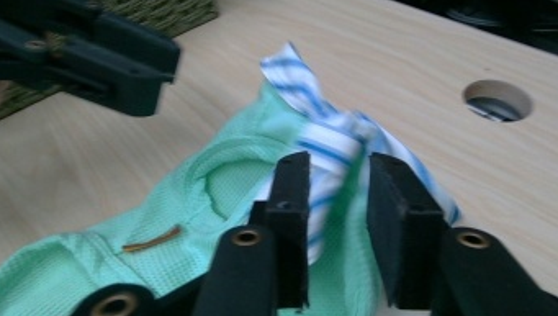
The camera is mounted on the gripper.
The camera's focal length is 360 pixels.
(1) Of point column 310, row 115 and point column 246, row 233, is the latter farther from the camera? Return a boolean.
Solution: false
(2) Could you estimate how far point column 315, row 59 is from the camera? Reply in plain English.
Solution: From the lens, point column 315, row 59 is about 32.0 cm away.
(3) depth of point column 133, row 231
Reply in plain English.
Solution: The z-distance from the camera to point column 133, row 231 is 22.4 cm.
(4) Report the depth value at point column 285, row 2. Reply in plain English.
Solution: Point column 285, row 2 lies at roughly 39.9 cm from the camera.
(5) In three-dimensional space, how far apart are point column 310, row 115 and point column 406, row 166? Reply in plain English.
Solution: The distance of point column 310, row 115 from point column 406, row 166 is about 8.2 cm.
